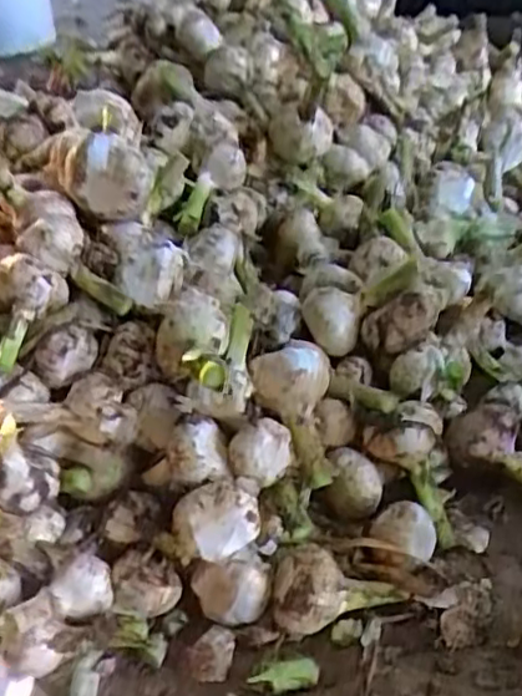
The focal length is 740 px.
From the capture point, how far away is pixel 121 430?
1.805ft

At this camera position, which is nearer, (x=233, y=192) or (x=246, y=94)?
(x=233, y=192)

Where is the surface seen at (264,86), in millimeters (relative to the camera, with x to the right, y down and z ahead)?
(5, -274, 857)

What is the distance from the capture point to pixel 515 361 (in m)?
0.68

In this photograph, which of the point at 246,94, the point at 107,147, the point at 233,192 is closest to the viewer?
the point at 107,147

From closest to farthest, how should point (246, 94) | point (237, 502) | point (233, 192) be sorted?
point (237, 502) → point (233, 192) → point (246, 94)

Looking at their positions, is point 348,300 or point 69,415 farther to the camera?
point 348,300

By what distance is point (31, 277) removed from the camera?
553 millimetres

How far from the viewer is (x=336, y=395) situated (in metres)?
0.59

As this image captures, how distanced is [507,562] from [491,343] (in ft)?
0.85

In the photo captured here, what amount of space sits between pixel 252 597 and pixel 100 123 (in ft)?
1.39

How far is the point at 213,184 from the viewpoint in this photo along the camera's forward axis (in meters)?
0.71

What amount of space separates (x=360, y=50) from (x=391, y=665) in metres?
0.66

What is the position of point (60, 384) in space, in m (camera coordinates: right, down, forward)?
(-0.147, 0.028, 0.553)

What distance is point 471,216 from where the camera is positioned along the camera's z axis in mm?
788

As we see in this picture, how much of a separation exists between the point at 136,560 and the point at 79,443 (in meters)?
0.10

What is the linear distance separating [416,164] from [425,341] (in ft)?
1.35

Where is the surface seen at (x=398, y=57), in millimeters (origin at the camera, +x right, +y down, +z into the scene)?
(157, -323, 908)

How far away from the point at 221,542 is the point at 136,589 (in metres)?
0.07

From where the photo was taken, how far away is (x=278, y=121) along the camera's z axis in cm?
79.1

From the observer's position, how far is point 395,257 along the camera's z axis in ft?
2.25

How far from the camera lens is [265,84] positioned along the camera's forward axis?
85.7 centimetres

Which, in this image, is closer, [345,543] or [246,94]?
[345,543]
